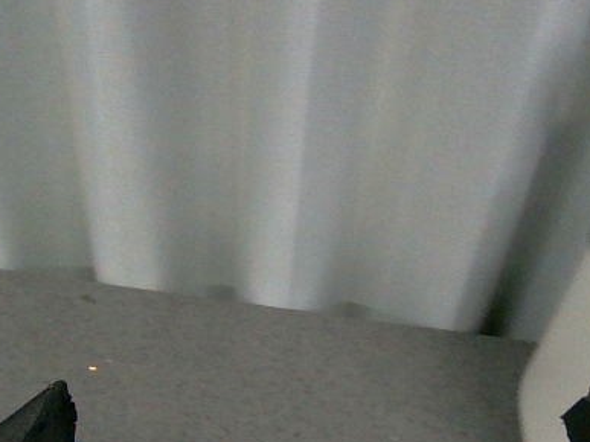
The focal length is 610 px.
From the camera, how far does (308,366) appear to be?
514 mm

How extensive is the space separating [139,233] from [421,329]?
11.03 inches

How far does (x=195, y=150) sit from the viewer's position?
1.743 ft

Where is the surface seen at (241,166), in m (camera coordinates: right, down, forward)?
(-0.046, -0.045, 0.522)

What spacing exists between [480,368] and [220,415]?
0.782ft

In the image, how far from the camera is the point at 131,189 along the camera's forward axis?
0.530m

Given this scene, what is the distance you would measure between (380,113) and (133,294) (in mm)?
287

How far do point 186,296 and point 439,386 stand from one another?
0.828ft

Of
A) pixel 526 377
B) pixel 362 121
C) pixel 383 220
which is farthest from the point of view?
pixel 383 220

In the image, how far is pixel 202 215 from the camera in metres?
0.559

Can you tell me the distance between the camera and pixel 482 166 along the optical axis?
493mm

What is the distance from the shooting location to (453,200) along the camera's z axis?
51.2 centimetres

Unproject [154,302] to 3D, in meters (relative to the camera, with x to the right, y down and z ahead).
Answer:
(-0.135, 0.078, 0.575)

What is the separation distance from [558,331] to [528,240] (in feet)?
0.511

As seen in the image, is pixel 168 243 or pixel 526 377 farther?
pixel 168 243

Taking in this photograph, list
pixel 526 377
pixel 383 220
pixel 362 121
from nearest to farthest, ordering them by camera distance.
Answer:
pixel 526 377 → pixel 362 121 → pixel 383 220

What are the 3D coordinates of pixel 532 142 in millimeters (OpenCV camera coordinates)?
(183, -60, 485)

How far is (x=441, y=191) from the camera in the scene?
513 mm

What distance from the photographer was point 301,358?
1.719 ft

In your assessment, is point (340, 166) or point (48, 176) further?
point (48, 176)

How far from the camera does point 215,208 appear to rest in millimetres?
552

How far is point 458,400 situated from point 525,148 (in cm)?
20.7

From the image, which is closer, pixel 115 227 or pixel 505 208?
pixel 505 208
